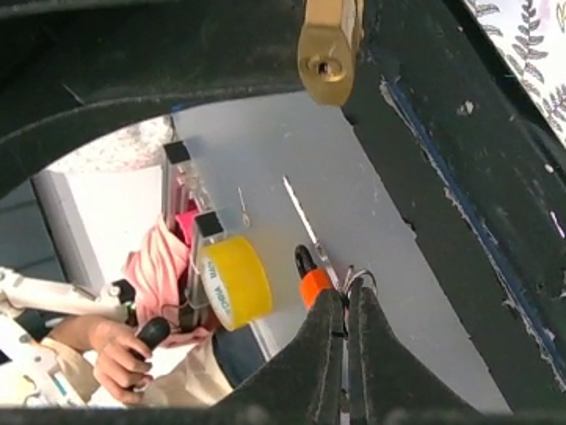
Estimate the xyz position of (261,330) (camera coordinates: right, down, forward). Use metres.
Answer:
(-0.025, 0.141, 0.745)

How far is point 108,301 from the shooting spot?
0.983m

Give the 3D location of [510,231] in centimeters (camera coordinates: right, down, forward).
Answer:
(10.7, 0.9, 28.0)

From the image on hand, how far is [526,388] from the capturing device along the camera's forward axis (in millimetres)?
298

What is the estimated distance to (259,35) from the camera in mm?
164

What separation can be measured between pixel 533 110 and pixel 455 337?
0.153 meters

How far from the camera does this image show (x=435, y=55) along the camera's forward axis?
0.959 ft

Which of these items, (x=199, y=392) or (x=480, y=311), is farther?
(x=199, y=392)

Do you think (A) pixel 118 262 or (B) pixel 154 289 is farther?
(A) pixel 118 262

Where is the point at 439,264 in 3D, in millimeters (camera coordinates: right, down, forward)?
(88, 29, 338)

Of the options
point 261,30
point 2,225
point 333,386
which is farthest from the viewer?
point 2,225

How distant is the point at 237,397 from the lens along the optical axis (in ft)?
0.275

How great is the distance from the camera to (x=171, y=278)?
3.161ft

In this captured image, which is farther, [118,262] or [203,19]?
[118,262]

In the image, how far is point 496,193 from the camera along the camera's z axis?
0.282 m

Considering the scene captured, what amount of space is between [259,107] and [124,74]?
35.4cm

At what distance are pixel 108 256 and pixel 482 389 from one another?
2.098m

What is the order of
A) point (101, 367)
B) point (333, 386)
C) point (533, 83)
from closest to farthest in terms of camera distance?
point (333, 386) < point (533, 83) < point (101, 367)

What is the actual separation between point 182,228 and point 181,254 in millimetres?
42

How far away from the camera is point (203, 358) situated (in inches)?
40.50

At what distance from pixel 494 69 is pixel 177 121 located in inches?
23.10

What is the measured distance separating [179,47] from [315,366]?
10.7cm

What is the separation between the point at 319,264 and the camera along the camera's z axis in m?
0.505
